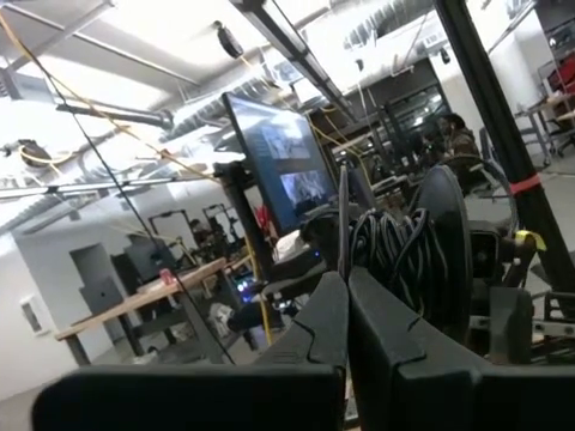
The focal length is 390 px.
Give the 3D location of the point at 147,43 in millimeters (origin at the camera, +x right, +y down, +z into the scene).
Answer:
(-1278, -1582, 3660)

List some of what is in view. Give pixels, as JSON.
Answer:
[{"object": "wire", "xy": [343, 222]}]

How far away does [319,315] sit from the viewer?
0.242 feet

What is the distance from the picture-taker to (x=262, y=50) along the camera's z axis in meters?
4.498

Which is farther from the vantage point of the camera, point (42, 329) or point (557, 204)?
point (42, 329)

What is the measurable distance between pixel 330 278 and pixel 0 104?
376.7cm

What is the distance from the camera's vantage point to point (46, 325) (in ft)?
16.751

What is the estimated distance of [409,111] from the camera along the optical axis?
509.1 cm

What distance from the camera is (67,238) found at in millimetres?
5294

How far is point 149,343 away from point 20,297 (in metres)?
2.603

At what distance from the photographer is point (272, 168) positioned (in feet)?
3.742

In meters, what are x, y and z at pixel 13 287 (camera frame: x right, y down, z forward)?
(-3.441, 0.916, 5.079)

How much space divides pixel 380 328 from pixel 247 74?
5.047 metres

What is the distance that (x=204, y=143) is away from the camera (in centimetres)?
519.9

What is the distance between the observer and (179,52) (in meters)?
4.011

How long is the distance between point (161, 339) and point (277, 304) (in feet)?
9.004

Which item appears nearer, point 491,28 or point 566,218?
point 566,218

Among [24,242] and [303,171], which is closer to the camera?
[303,171]
